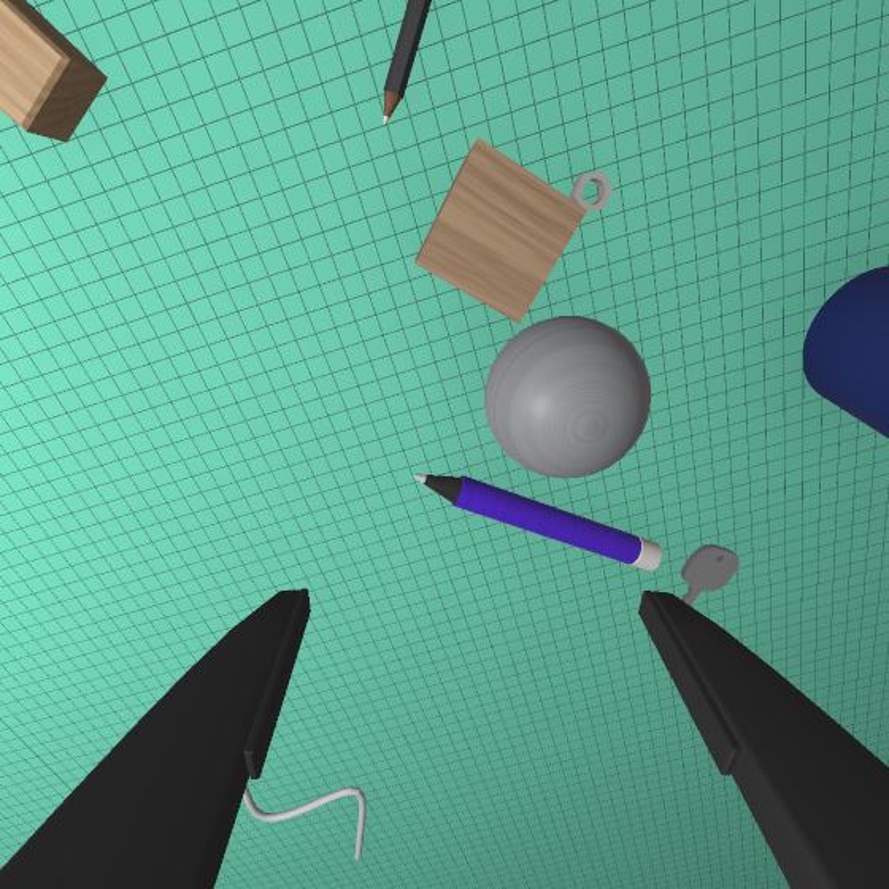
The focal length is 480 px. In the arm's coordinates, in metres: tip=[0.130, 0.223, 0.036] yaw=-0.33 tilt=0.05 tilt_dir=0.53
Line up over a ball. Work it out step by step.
Ball: at (567, 397)
Going straight down, the gripper lands at: (443, 398)
Error right in the image: about 0.037 m
Error up in the image: about 0.020 m
Image right, in the arm's axes = (cos(yaw), sin(yaw)) = (cos(-0.33), sin(-0.33)) = (0.946, -0.324)
Image up, in the arm's axes = (-sin(yaw), cos(yaw)) = (0.324, 0.946)
Move = error right * image right + error up * image up = 0.037 * (0.946, -0.324) + 0.020 * (0.324, 0.946) = (0.041, 0.007) m
Goal = tip + move = (0.130, 0.223) + (0.041, 0.007) = (0.171, 0.230) m
Distance to move = sqrt(0.041^2 + 0.007^2) = 0.042 m
Lined up already (within 0.02 m)? 0.042 >= 0.02, so no
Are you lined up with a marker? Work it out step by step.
Marker: at (545, 519)
Going straight down, the gripper lands at: (443, 398)
Error right in the image: about 0.049 m
Error up in the image: about -0.055 m
Image right, in the arm's axes = (cos(yaw), sin(yaw)) = (cos(-0.33), sin(-0.33)) = (0.946, -0.324)
Image up, in the arm's axes = (-sin(yaw), cos(yaw)) = (0.324, 0.946)
Move = error right * image right + error up * image up = 0.049 * (0.946, -0.324) + (-0.055) * (0.324, 0.946) = (0.029, -0.068) m
Goal = tip + move = (0.130, 0.223) + (0.029, -0.068) = (0.159, 0.155) m
Distance to move = sqrt(0.029^2 + (-0.068)^2) = 0.074 m
Lined up (within 0.02 m)? 0.074 >= 0.02, so no
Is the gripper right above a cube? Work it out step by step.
Cube: at (499, 232)
Going straight down, the gripper lands at: (443, 398)
Error right in the image: about 0.014 m
Error up in the image: about 0.069 m
Image right, in the arm's axes = (cos(yaw), sin(yaw)) = (cos(-0.33), sin(-0.33)) = (0.946, -0.324)
Image up, in the arm's axes = (-sin(yaw), cos(yaw)) = (0.324, 0.946)
Move = error right * image right + error up * image up = 0.014 * (0.946, -0.324) + 0.069 * (0.324, 0.946) = (0.036, 0.061) m
Goal = tip + move = (0.130, 0.223) + (0.036, 0.061) = (0.166, 0.284) m
Distance to move = sqrt(0.036^2 + 0.061^2) = 0.071 m
Lined up (within 0.02 m)? 0.071 >= 0.02, so no
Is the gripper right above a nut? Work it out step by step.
Nut: at (602, 191)
Going straight down, the gripper lands at: (443, 398)
Error right in the image: about 0.059 m
Error up in the image: about 0.085 m
Image right, in the arm's axes = (cos(yaw), sin(yaw)) = (cos(-0.33), sin(-0.33)) = (0.946, -0.324)
Image up, in the arm's axes = (-sin(yaw), cos(yaw)) = (0.324, 0.946)
Move = error right * image right + error up * image up = 0.059 * (0.946, -0.324) + 0.085 * (0.324, 0.946) = (0.083, 0.061) m
Goal = tip + move = (0.130, 0.223) + (0.083, 0.061) = (0.213, 0.284) m
Distance to move = sqrt(0.083^2 + 0.061^2) = 0.103 m
Lined up (within 0.02 m)? 0.103 >= 0.02, so no
